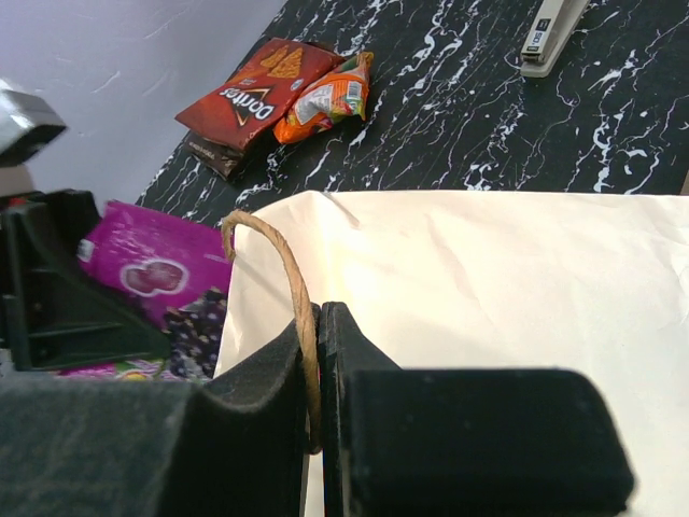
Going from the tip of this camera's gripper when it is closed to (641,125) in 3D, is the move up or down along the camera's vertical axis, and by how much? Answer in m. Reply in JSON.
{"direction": "up", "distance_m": 0.151}

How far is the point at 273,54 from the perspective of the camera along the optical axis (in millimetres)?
693

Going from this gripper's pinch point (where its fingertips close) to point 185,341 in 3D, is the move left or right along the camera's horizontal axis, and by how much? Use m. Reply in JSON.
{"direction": "left", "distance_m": 0.099}

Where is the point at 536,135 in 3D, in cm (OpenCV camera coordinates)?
(20.8, -13.8, 45.6)

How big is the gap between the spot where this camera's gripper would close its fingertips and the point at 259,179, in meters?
0.516

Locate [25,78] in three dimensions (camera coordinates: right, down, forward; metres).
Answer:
(-0.471, -0.271, 0.617)

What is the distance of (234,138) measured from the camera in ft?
2.003

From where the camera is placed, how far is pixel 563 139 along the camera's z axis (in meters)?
0.440

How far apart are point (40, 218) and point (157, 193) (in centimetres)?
53.1

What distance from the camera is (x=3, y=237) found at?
23.8 centimetres

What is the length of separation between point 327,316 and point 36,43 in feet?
2.427

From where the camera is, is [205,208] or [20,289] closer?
[20,289]

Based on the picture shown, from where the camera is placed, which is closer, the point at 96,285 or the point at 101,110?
the point at 96,285

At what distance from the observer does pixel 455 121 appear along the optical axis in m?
0.514

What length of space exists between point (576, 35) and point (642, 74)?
0.332 ft

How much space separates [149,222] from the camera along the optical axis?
27.0cm

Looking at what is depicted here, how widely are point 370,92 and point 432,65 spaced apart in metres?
0.092

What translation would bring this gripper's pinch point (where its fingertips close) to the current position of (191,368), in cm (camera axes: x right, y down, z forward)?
(-9.8, 5.6, 14.0)

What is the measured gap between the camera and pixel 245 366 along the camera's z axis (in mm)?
87

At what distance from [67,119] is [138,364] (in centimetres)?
57.9

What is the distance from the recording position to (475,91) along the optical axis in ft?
1.717

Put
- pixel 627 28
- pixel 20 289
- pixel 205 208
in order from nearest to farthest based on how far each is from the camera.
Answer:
pixel 20 289 → pixel 627 28 → pixel 205 208

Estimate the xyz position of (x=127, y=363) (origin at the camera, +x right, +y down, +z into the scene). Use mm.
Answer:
(-144, 67, 278)

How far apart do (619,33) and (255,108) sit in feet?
1.556

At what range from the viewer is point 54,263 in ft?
0.803

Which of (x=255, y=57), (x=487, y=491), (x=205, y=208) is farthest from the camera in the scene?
(x=255, y=57)
